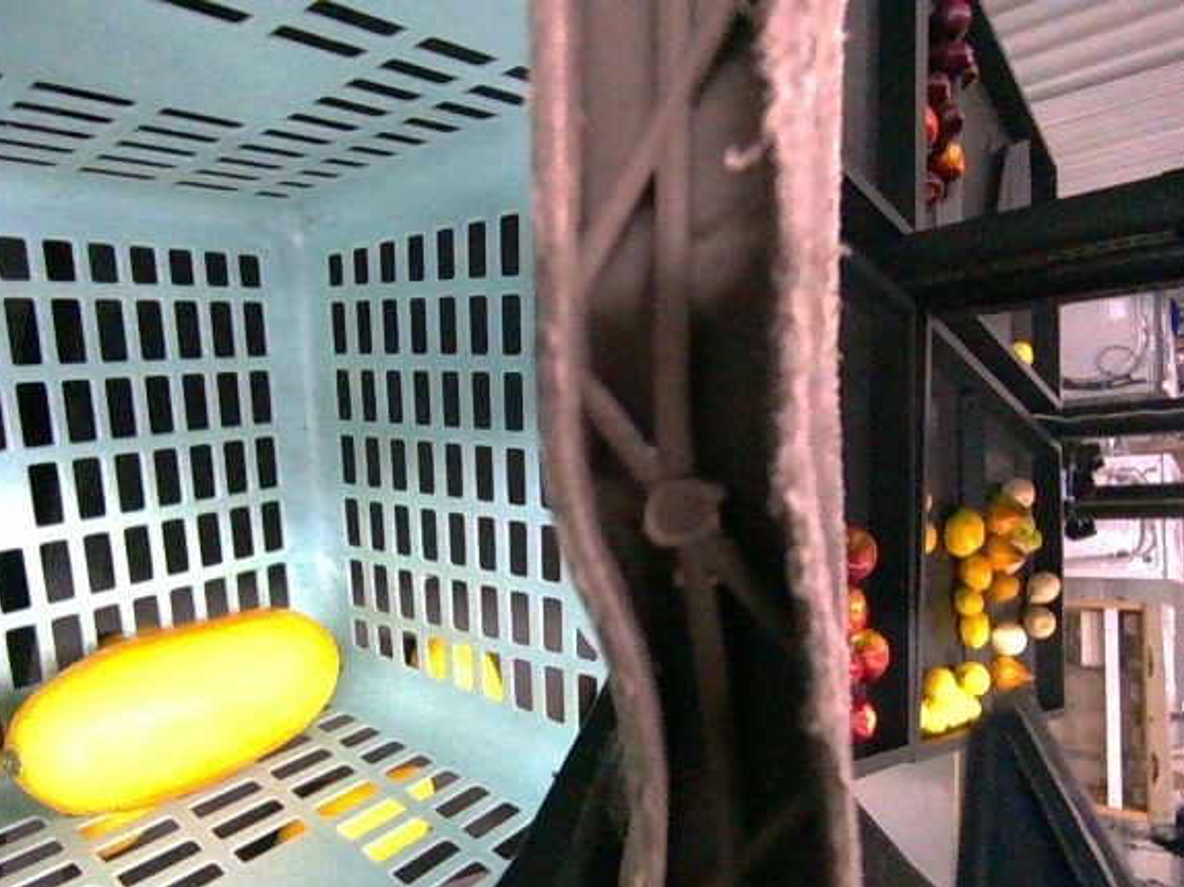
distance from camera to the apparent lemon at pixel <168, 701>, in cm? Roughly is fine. 27
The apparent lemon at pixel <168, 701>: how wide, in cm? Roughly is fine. 6
